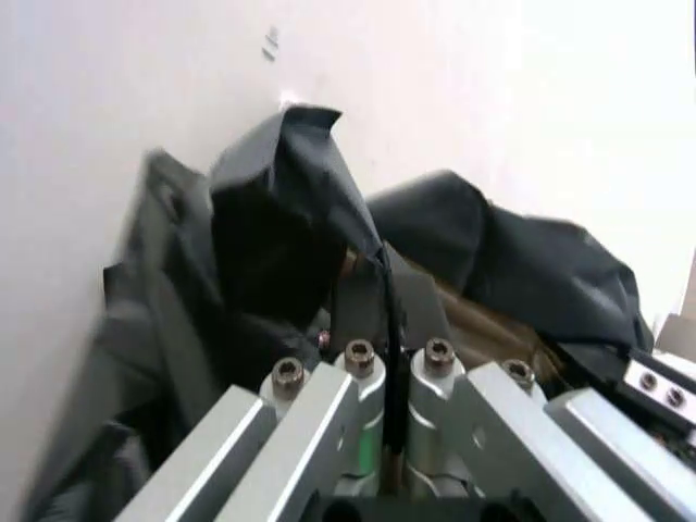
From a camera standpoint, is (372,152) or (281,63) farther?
(372,152)

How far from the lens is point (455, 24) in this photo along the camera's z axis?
0.601 meters

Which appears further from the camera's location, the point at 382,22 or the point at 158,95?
the point at 382,22

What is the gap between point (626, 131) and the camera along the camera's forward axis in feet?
2.957

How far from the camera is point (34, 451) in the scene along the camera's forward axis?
11.77 inches

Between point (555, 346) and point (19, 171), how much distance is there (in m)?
0.382

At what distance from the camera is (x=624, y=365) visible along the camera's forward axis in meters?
0.174

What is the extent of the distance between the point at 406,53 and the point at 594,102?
0.613 meters

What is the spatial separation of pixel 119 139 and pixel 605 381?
375 millimetres

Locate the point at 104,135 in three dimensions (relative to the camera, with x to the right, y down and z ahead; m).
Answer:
(-0.206, -0.084, 0.301)

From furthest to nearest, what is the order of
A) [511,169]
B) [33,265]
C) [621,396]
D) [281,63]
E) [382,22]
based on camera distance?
[511,169], [382,22], [281,63], [33,265], [621,396]

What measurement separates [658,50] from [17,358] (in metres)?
1.231

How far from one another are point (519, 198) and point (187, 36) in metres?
0.783

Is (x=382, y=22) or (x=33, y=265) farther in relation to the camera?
(x=382, y=22)

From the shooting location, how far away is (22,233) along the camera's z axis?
0.898 ft

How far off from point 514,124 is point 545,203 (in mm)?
257

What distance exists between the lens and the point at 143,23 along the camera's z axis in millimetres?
308

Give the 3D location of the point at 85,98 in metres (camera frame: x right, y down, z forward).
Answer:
(-0.214, -0.104, 0.288)

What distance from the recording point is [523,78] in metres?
0.787

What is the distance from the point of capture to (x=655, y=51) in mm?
831

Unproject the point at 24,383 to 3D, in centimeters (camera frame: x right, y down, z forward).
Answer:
(-26.2, 7.2, 28.7)

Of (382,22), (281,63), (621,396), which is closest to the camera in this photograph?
(621,396)

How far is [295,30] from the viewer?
408mm
